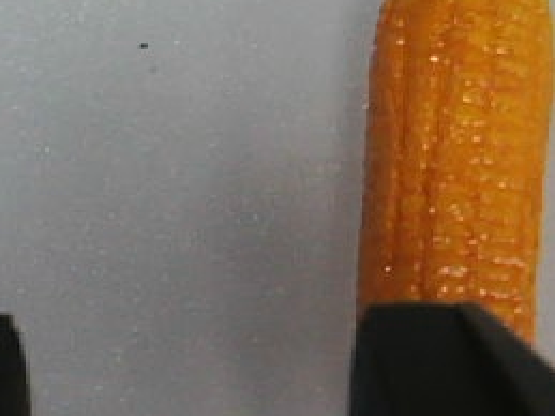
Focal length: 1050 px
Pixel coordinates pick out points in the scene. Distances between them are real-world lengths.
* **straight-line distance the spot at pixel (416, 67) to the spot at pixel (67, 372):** 0.118 meters.
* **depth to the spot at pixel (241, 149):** 0.291 meters.
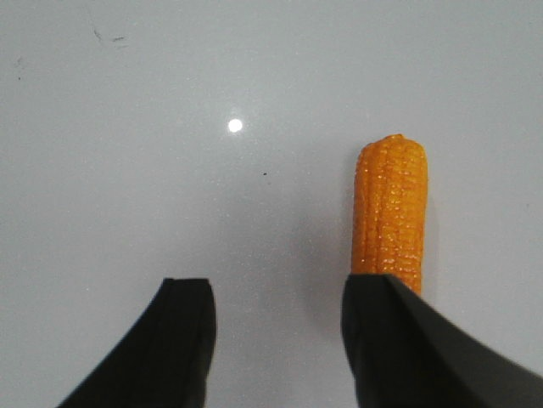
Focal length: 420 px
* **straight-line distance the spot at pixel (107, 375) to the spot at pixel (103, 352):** 0.226 meters.
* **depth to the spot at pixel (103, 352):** 0.275 meters.
